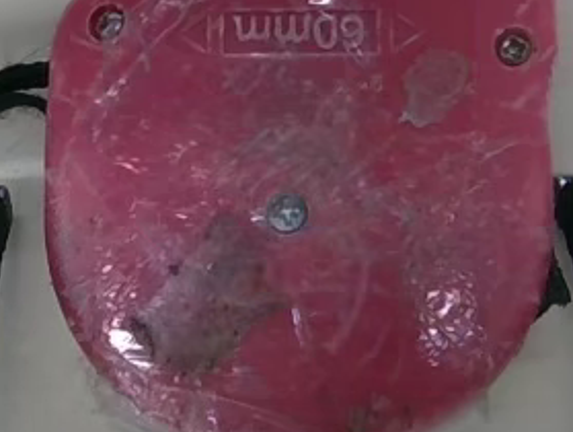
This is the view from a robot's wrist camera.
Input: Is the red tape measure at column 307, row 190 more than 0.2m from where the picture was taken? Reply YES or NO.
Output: NO
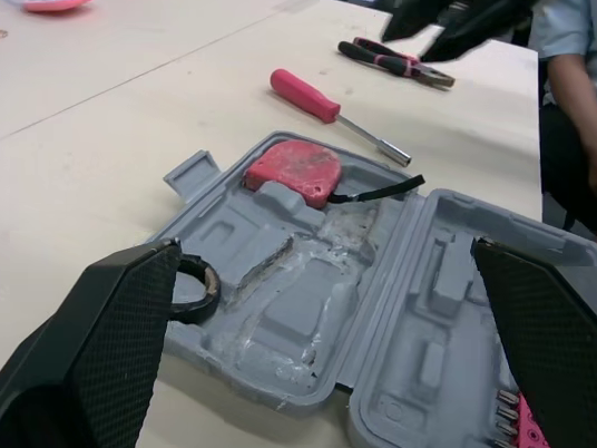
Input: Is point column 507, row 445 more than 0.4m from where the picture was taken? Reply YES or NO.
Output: NO
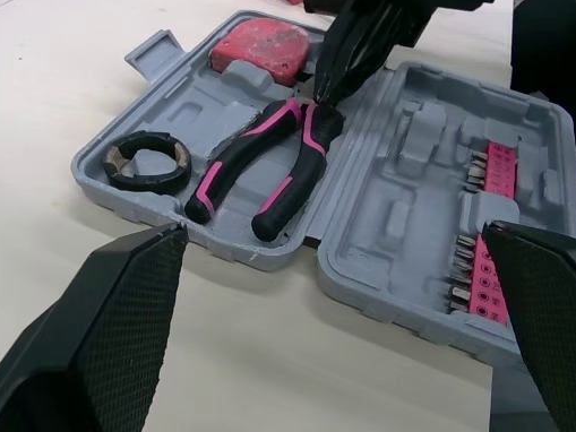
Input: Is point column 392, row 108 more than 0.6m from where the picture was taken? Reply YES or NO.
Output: NO
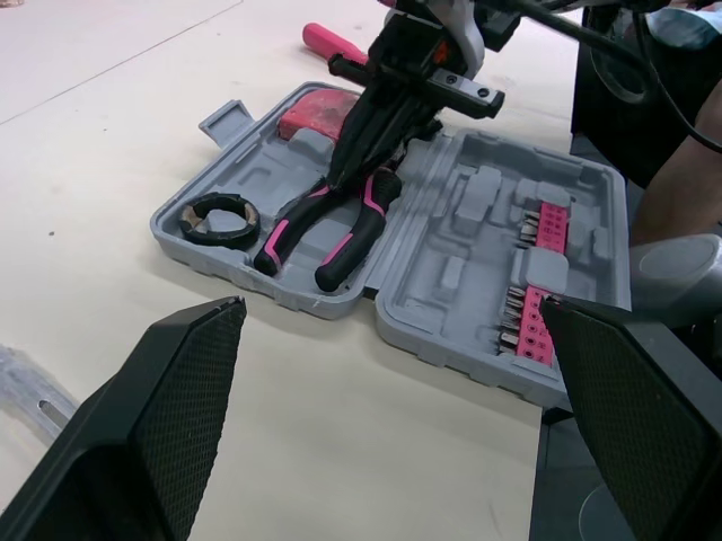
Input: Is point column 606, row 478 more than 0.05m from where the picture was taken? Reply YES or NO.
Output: YES
